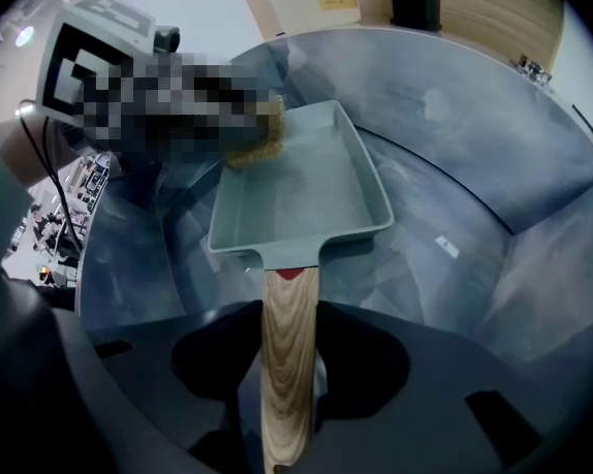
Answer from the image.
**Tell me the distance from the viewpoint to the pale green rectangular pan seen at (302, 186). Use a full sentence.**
The range from the camera to the pale green rectangular pan seen at (302, 186) is 176 mm.

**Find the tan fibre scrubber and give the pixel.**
(273, 143)

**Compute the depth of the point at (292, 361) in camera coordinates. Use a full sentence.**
Measured from the camera, the point at (292, 361) is 80 mm away.

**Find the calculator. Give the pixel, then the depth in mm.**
I can't spot any calculator.

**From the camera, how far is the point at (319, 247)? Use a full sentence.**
In this image, the depth of the point at (319, 247) is roughly 113 mm.

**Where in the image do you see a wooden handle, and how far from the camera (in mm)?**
(288, 367), 79 mm

